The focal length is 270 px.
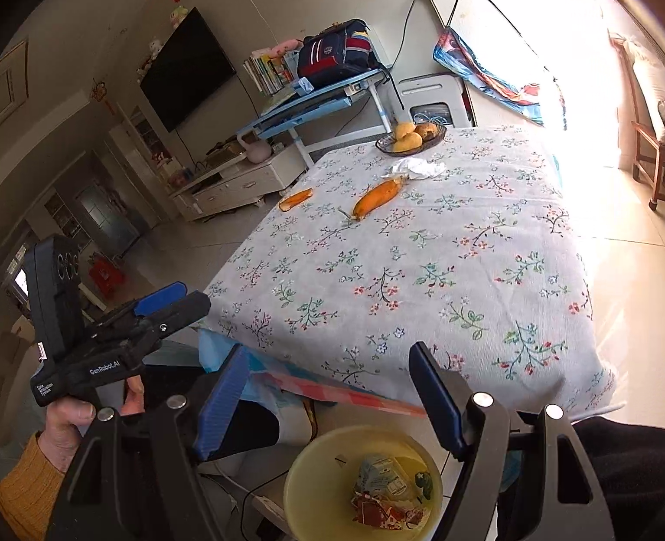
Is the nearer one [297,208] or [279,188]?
[297,208]

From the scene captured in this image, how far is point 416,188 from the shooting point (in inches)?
13.83

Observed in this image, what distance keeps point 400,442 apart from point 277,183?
1.555 metres

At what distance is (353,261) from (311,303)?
0.065 m

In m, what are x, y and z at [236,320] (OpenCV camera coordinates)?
(-0.120, 0.061, 0.312)

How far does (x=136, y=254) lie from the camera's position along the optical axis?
324.8 cm

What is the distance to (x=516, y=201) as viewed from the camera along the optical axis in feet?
0.797

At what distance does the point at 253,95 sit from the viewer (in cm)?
152.9

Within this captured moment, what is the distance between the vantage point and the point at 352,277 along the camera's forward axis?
0.275m

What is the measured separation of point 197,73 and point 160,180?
61.06 inches

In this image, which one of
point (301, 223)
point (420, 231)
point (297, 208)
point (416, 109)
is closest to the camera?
point (420, 231)

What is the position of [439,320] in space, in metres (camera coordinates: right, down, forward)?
(0.083, 0.038, 0.192)

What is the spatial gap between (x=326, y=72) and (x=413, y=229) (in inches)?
38.06

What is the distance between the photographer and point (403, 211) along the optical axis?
32.4 cm

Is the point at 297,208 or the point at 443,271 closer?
the point at 443,271

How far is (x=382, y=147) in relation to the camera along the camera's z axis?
0.491 meters

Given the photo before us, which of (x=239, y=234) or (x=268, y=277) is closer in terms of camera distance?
(x=268, y=277)

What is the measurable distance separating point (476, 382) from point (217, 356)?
376 mm

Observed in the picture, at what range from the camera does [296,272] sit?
0.324m

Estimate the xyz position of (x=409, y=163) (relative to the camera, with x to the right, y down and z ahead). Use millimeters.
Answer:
(114, -161, 364)

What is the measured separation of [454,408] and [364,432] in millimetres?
309

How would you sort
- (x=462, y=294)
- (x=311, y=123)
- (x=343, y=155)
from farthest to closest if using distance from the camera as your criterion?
(x=311, y=123) > (x=343, y=155) > (x=462, y=294)

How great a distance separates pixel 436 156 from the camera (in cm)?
39.9
